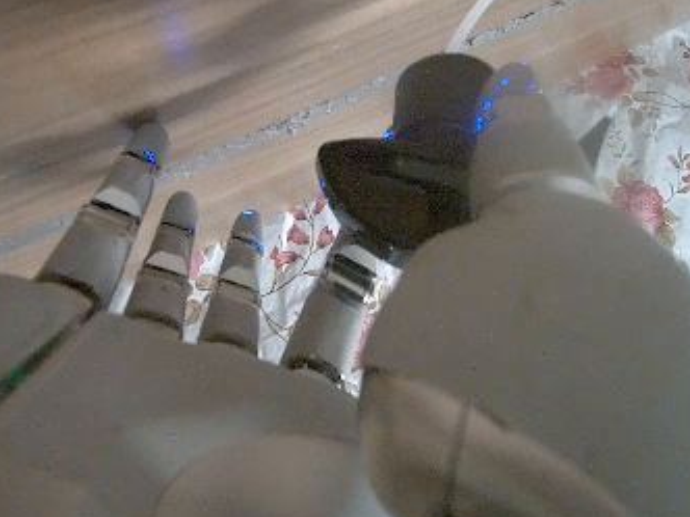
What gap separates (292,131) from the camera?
10.29 inches

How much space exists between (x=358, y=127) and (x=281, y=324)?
0.24 metres

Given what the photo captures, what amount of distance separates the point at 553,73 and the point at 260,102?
1.459 feet

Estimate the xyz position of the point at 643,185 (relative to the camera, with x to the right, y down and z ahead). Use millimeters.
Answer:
(349, -82, 604)

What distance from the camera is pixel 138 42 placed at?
0.12 m

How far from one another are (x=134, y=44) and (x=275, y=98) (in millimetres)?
92

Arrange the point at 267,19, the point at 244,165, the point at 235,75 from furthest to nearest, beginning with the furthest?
the point at 244,165, the point at 235,75, the point at 267,19

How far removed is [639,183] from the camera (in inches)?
23.79

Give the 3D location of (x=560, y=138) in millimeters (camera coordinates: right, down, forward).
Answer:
(41, -22, 97)

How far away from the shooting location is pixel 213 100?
7.08 inches

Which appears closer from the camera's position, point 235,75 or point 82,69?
point 82,69

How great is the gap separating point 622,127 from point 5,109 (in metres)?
0.68

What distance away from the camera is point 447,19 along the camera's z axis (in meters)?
0.23

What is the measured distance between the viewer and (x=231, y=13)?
5.31 inches

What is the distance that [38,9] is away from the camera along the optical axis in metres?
0.10

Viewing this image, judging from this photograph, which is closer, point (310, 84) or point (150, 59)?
point (150, 59)

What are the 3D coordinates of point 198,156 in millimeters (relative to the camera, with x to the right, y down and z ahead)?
(-76, -48, 227)

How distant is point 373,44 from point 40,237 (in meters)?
0.19

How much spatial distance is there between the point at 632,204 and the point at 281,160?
1.558ft

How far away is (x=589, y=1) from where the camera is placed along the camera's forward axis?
0.33 meters

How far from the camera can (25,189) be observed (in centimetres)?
16.7

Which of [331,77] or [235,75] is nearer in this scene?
[235,75]

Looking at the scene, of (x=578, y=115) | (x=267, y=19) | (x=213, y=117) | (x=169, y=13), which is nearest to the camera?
(x=169, y=13)
